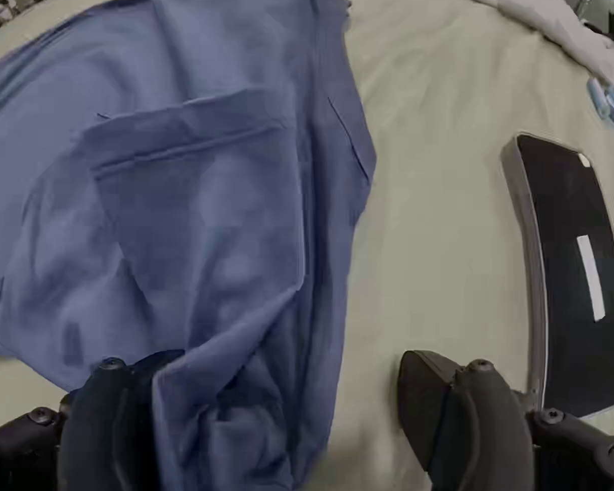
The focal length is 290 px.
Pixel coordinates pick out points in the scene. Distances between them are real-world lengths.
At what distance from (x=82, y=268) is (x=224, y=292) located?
0.071 m

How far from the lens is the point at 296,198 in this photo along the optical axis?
0.110 meters

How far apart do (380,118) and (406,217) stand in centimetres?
6.1

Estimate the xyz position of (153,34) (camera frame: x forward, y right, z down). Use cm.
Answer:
(20.3, -15.1, -20.6)

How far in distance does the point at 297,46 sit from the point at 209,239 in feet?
0.504

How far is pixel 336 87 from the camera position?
0.150 meters

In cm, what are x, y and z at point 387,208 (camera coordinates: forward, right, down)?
(12.5, 3.6, -1.6)

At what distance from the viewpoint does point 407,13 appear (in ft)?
0.663

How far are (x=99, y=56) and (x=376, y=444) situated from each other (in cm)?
37.2

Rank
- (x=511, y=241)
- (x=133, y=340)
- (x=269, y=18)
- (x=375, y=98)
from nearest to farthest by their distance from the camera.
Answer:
(x=133, y=340) → (x=511, y=241) → (x=375, y=98) → (x=269, y=18)

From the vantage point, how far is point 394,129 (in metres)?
0.142

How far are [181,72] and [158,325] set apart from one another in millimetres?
173

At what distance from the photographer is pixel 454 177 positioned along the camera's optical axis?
0.133 m

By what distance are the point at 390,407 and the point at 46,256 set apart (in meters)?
0.163

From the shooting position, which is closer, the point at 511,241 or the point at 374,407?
the point at 374,407

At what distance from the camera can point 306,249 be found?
0.336ft

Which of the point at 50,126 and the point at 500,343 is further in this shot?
the point at 50,126

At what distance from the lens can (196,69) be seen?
0.159 meters

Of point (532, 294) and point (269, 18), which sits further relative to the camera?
point (269, 18)

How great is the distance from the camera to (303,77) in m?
0.154

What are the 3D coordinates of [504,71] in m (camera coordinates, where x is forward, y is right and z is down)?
(0.173, 0.169, -0.142)

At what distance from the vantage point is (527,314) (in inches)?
4.18

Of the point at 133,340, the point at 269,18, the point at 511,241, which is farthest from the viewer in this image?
the point at 269,18
